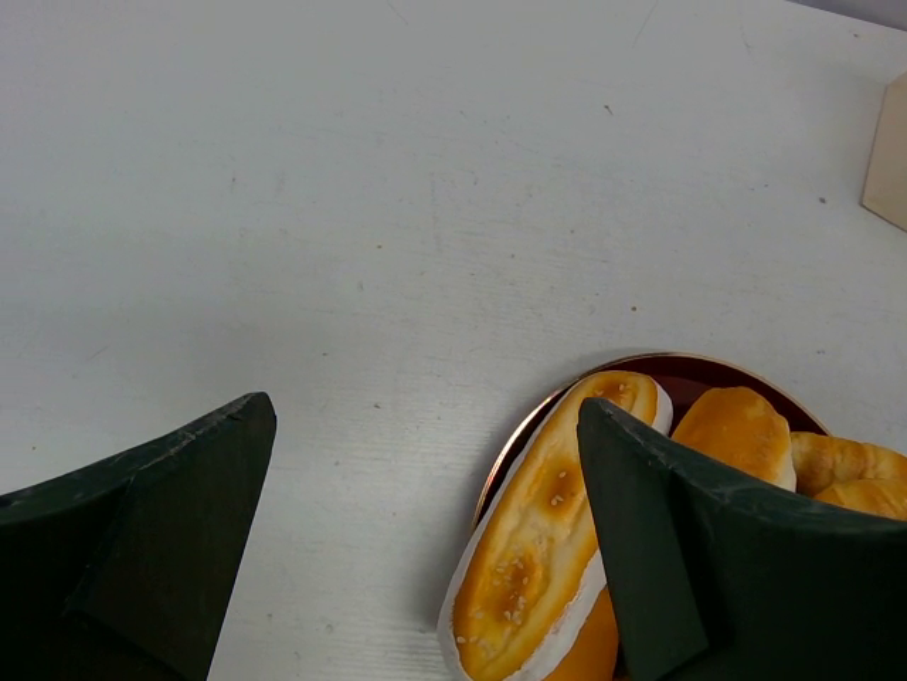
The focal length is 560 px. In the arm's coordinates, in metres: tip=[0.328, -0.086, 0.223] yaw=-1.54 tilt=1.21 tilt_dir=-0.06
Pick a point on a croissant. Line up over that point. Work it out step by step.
Croissant: pixel (826, 460)
Where the gripper would land: (359, 473)
Gap right in the picture ≈ 0.297 m
Gap up in the picture ≈ 0.010 m
Picture right, in the arm's axes = (cos(yaw), sin(yaw)) = (cos(-1.54), sin(-1.54)) = (0.031, -1.000)
Picture up, in the arm's axes = (-sin(yaw), cos(yaw)) = (1.000, 0.031)
Move = gap right × picture right + gap up × picture up = 0.297 × (0.031, -1.000) + 0.010 × (1.000, 0.031) = (0.019, -0.297) m
New position = tip + move = (0.328, -0.086) + (0.019, -0.297) = (0.347, -0.383) m
Length of the move = √(0.019² + (-0.297)²) = 0.298 m
Lined up to begin with (within 0.02 m)? 0.298 ≥ 0.02, so no
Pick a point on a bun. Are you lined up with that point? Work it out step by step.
Bun: pixel (731, 424)
Where the gripper would land: (359, 473)
Gap right in the picture ≈ 0.202 m
Gap up in the picture ≈ 0.025 m
Picture right, in the arm's axes = (cos(yaw), sin(yaw)) = (cos(-1.54), sin(-1.54)) = (0.031, -1.000)
Picture up, in the arm's axes = (-sin(yaw), cos(yaw)) = (1.000, 0.031)
Move = gap right × picture right + gap up × picture up = 0.202 × (0.031, -1.000) + 0.025 × (1.000, 0.031) = (0.031, -0.201) m
New position = tip + move = (0.328, -0.086) + (0.031, -0.201) = (0.359, -0.287) m
Length of the move = √(0.031² + (-0.201)²) = 0.203 m
Lined up (within 0.02 m)? 0.203 ≥ 0.02, so no
